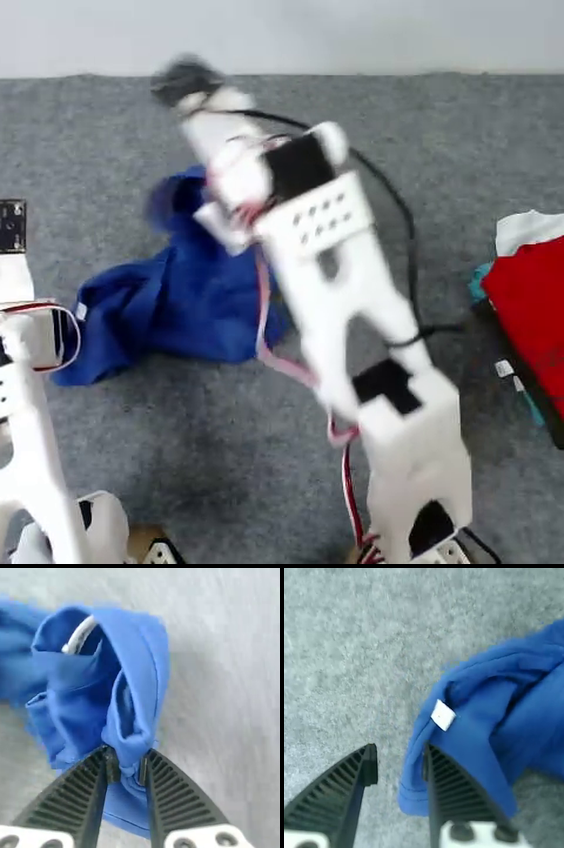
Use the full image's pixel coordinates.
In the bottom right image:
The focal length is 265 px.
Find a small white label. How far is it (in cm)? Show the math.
Position in the image: (442, 715)
Endpoints: (434, 708), (451, 723)
Size in the image = sqrt((451 - 434)^2 + (723 - 708)^2) = 23 px
True size ≈ 1.2 cm
Distance from the camera = focal length * true size / size in the image = 265 * 1.2 / 23 = 13.8 cm
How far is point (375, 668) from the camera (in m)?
0.20
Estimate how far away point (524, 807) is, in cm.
17.0
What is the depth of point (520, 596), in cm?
18.9
